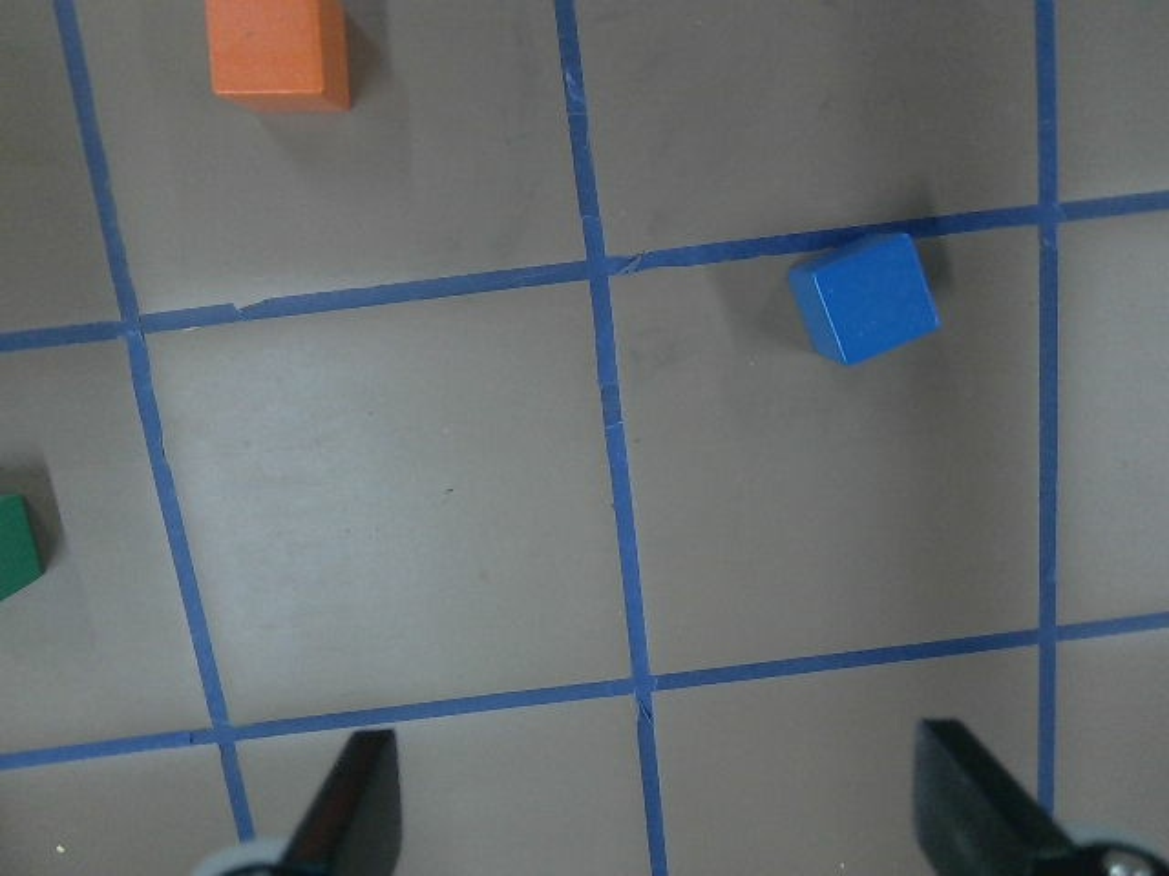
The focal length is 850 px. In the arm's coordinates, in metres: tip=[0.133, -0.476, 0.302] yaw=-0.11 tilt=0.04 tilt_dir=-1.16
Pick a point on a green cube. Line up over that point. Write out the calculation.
Green cube: pixel (22, 570)
Where the gripper would land: (600, 462)
Offset right in the image ≈ -0.310 m
Offset up in the image ≈ -0.048 m
Image right, in the arm's axes = (cos(yaw), sin(yaw)) = (cos(-0.11), sin(-0.11)) = (0.994, -0.110)
Image up, in the arm's axes = (-sin(yaw), cos(yaw)) = (0.110, 0.994)
Move = offset right × image right + offset up × image up = -0.310 × (0.994, -0.110) + (-0.048) × (0.110, 0.994) = (-0.313, -0.014) m
New position = tip + move = (0.133, -0.476) + (-0.313, -0.014) = (-0.180, -0.490) m
Length of the move = √((-0.313)² + (-0.014)²) = 0.313 m
Already lined up (within 0.02 m)? 0.313 ≥ 0.02, so no
